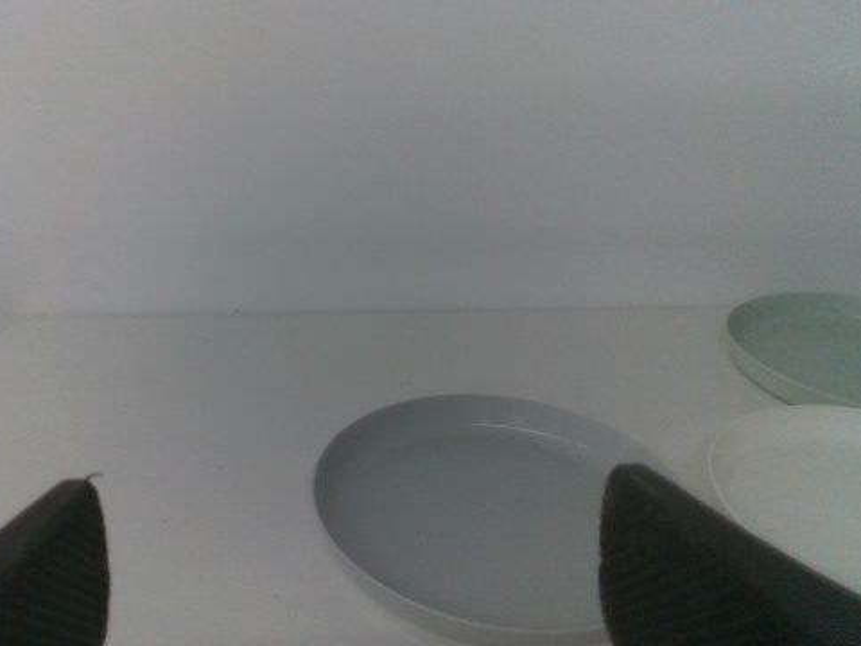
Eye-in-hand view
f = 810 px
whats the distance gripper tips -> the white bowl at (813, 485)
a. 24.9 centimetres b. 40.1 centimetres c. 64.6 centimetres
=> b.
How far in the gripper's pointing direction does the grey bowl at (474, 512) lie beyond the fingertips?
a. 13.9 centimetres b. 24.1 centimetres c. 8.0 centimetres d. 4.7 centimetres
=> b.
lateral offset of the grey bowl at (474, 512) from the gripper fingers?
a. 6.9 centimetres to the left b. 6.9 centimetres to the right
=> b.
